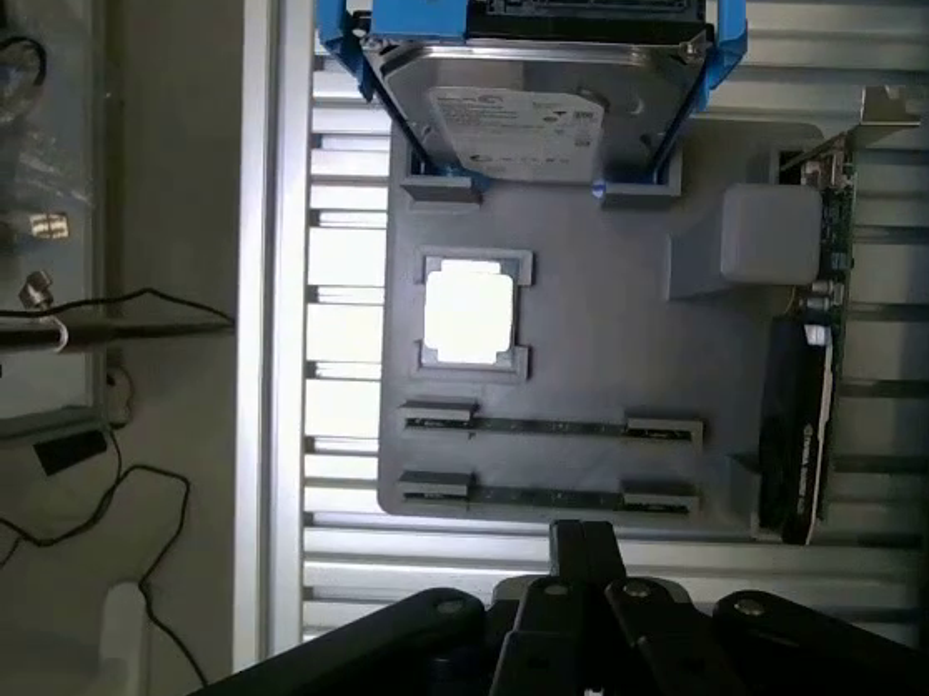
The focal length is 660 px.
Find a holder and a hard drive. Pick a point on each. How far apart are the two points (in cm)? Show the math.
Holder: pixel (583, 357), depth ≈ 32.9 cm
Hard drive: pixel (525, 105), depth ≈ 21.9 cm
Gap in the image plane ≈ 9.1 cm
Depth gap = 32.9 - 21.9 = 11.0 cm
Distance = √(gap in the image plane² + depth gap²) = √(9.1² + 11.0²) = 14.3 cm
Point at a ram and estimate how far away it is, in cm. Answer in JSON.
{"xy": [550, 493], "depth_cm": 33.2}
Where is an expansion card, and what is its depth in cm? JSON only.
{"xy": [799, 422], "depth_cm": 25.6}
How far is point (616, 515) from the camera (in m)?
0.330
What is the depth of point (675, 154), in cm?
28.6
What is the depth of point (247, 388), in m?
0.346
